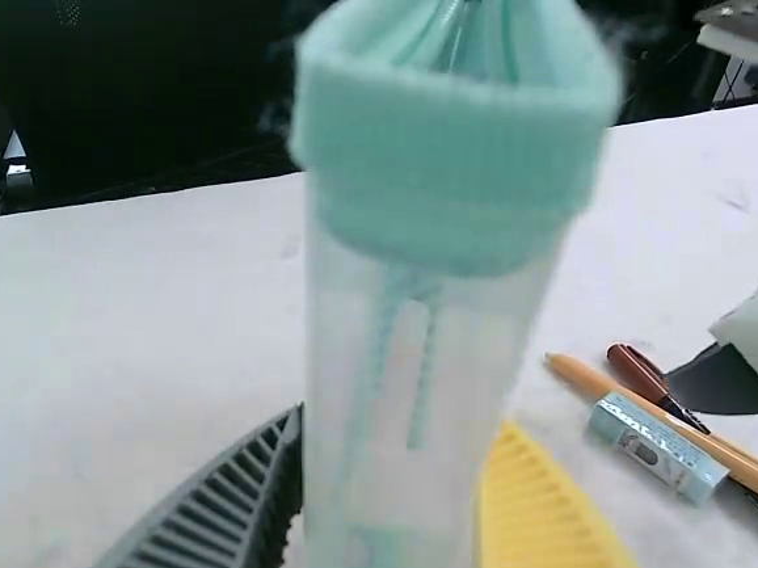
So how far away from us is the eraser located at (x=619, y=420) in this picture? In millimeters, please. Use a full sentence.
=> The depth of the eraser located at (x=619, y=420) is 292 mm.
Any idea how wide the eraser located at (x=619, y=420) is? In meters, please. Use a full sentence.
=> From the image, the width of the eraser located at (x=619, y=420) is estimated at 0.021 m.
